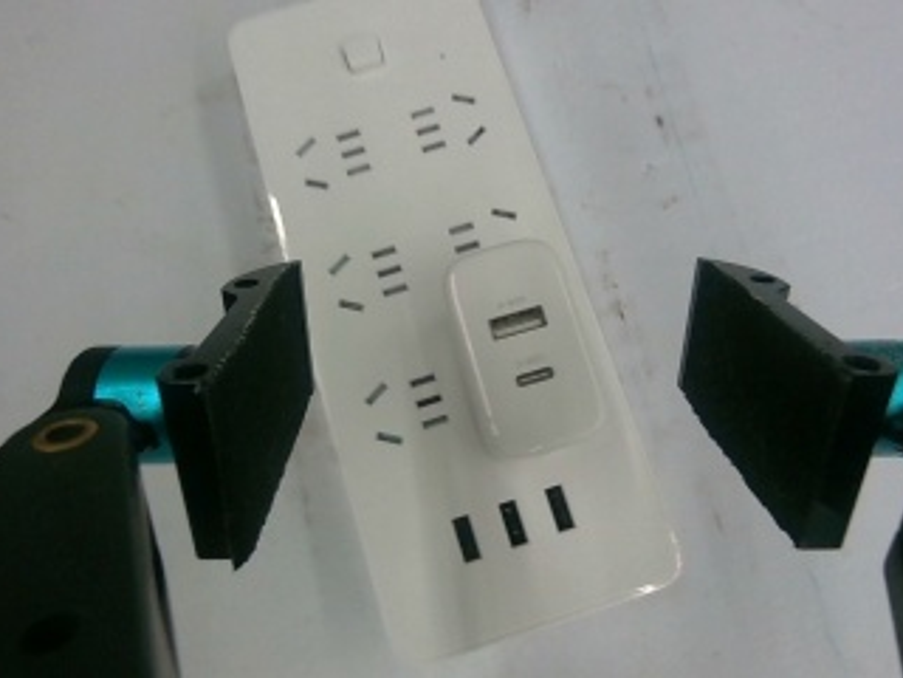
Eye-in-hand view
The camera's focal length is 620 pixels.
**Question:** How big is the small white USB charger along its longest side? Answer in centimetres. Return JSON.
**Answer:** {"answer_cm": 6.1}

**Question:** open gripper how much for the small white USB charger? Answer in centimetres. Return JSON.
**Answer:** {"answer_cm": 3.5}

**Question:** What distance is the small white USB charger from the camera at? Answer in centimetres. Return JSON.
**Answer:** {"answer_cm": 18.2}

